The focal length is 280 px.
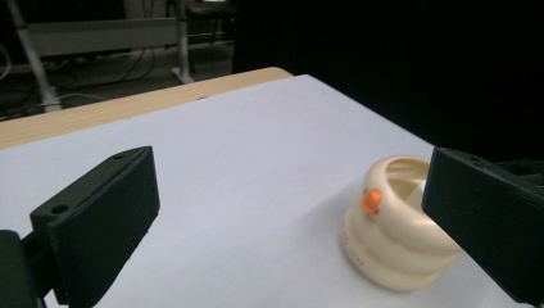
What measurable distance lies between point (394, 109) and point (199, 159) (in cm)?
92.2

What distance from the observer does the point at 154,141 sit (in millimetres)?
386

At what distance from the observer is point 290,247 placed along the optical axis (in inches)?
11.50

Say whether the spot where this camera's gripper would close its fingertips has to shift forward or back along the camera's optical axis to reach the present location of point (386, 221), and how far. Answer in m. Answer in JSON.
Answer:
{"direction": "forward", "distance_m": 0.115}

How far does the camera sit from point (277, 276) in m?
0.27

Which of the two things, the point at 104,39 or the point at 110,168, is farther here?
the point at 104,39

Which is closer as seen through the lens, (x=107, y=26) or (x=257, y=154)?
(x=257, y=154)

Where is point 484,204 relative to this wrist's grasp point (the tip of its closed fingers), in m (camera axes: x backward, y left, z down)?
(0.037, -0.047, 0.012)

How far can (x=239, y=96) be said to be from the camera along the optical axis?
51.6 cm

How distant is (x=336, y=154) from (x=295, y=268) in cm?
20.5

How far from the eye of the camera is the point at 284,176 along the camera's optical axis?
37.3 centimetres

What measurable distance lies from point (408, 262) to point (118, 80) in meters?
1.93

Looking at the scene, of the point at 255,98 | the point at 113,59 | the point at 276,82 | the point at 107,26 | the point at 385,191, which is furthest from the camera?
the point at 113,59

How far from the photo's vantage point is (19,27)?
1239 millimetres

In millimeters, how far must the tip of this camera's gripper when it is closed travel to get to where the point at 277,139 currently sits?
324

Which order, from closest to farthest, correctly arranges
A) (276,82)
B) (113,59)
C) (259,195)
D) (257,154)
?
(259,195)
(257,154)
(276,82)
(113,59)

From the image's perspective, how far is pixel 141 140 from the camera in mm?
384

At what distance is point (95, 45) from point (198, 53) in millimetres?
877

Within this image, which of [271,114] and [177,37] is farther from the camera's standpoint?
[177,37]

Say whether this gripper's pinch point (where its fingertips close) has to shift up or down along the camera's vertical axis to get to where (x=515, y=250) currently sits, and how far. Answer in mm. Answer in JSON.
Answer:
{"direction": "down", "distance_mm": 22}

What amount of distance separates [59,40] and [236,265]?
1.62 m

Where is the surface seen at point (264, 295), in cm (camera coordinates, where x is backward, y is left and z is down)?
(-25.0, 0.7, 12.8)

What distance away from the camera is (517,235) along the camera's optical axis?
0.218 feet

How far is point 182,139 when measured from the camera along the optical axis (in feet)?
1.31

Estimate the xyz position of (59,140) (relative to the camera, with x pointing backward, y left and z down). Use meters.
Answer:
(-0.360, 0.278, -0.018)

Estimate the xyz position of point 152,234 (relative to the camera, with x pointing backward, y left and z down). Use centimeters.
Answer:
(-27.9, 12.1, 8.0)

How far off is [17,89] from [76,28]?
1.747 feet
